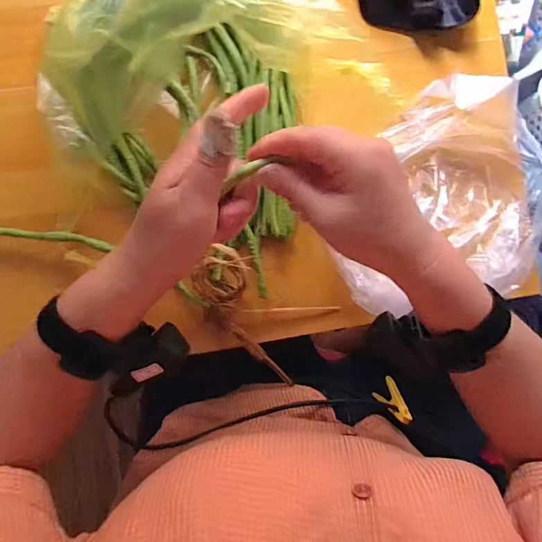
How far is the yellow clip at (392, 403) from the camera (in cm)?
45.5
